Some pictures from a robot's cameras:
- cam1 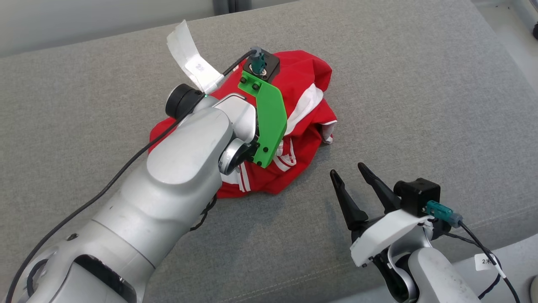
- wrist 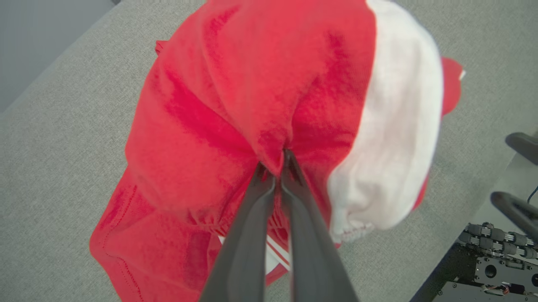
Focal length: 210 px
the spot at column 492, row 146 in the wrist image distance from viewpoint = 220 millimetres
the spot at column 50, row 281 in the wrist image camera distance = 186 millimetres
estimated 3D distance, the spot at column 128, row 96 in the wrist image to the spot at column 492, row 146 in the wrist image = 406 millimetres
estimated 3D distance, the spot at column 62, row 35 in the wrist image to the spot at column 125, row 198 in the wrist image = 495 millimetres
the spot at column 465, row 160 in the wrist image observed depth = 214 millimetres
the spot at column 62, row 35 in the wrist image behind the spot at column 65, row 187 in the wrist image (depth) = 227 millimetres
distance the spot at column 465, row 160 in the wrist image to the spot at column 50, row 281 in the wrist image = 447 millimetres
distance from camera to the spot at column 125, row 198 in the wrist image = 193 millimetres
